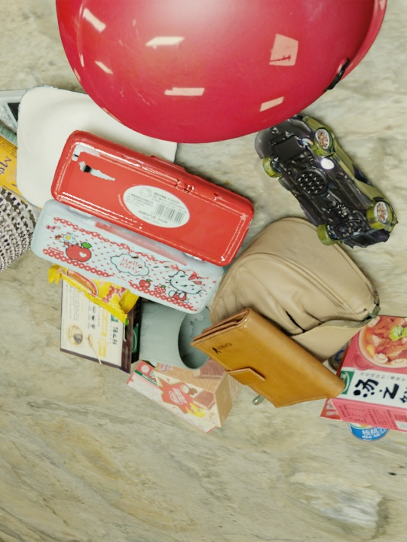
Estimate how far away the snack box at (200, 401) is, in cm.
96.4
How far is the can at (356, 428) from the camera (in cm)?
82.5
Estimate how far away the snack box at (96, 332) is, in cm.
87.7
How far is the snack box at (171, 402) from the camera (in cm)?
109.7
